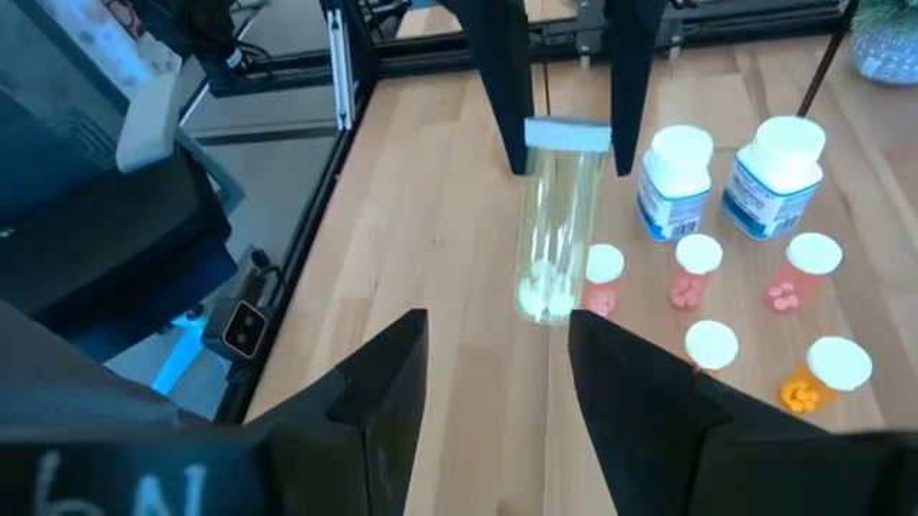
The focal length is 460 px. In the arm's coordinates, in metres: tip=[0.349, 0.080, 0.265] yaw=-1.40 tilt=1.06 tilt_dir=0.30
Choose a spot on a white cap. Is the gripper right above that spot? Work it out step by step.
White cap: at (604, 264)
Spot straight below the gripper: below the image
Error right in the image ≈ 0.050 m
Error up in the image ≈ 0.133 m
Image right, in the arm's axes = (cos(yaw), sin(yaw)) = (cos(-1.40), sin(-1.40)) = (0.170, -0.985)
Image up, in the arm's axes = (-sin(yaw), cos(yaw)) = (0.985, 0.170)
Move = error right · image right + error up · image up = 0.050 · (0.170, -0.985) + 0.133 · (0.985, 0.170) = (0.140, -0.027) m
Goal = tip + move = (0.349, 0.080) + (0.140, -0.027) = (0.489, 0.053) m
Distance to move = √(0.140² + (-0.027)²) = 0.143 m
Lined up (within 0.02 m)? 0.143 ≥ 0.02, so no
